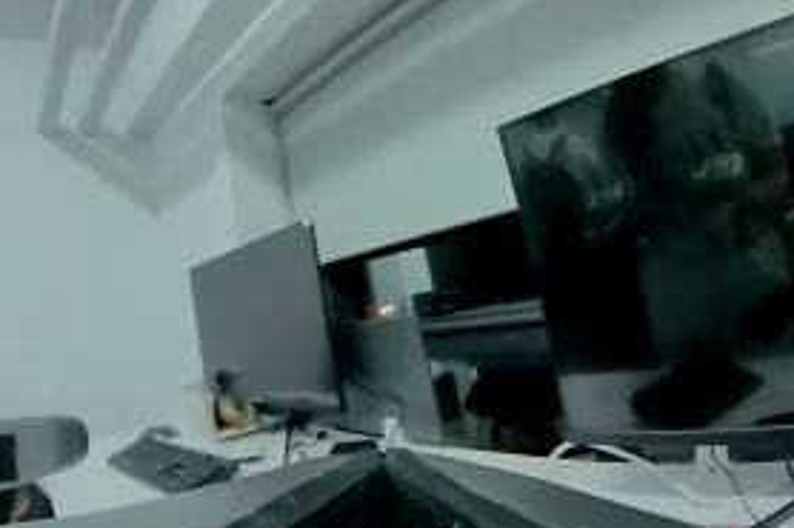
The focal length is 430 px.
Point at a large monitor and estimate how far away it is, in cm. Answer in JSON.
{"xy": [264, 332], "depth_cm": 90.3}
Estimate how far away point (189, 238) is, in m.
1.609
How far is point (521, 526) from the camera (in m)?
0.068
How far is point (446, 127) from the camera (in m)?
1.001
